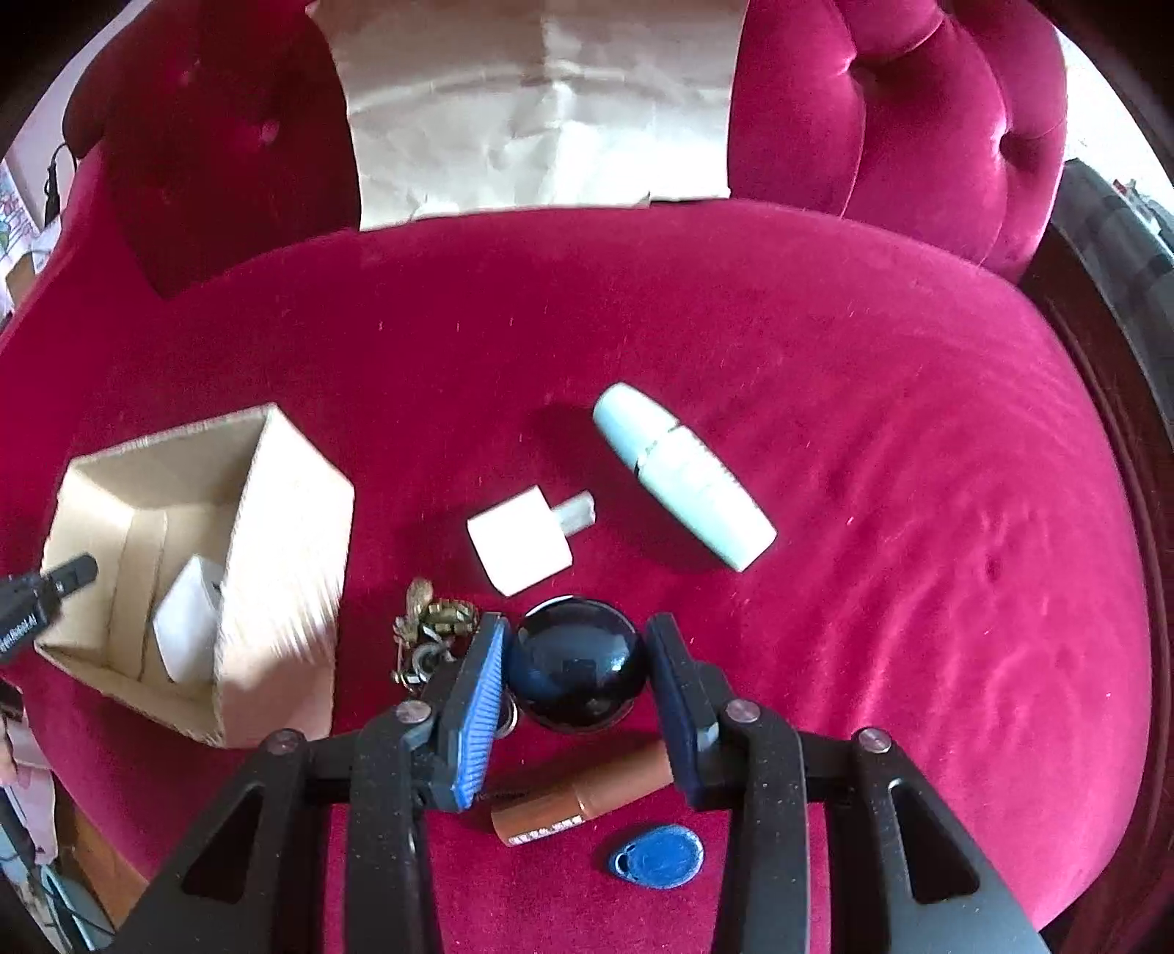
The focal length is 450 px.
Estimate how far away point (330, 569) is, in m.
0.17
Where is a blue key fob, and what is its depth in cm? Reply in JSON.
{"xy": [666, 856], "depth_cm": 13.0}
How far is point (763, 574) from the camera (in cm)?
17.1
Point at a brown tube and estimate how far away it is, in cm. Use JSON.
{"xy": [609, 787], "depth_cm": 13.5}
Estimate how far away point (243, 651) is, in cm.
10.9
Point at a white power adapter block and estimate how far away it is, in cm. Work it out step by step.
Location: (519, 538)
Endpoints: (482, 561), (593, 505)
Size in pixels = sqrt((593 - 482)^2 + (561 - 505)^2) = 124 px
Real size: about 4.5 cm
Depth = focal length * real size / size in pixels = 450 * 4.5 / 124 = 16.3 cm
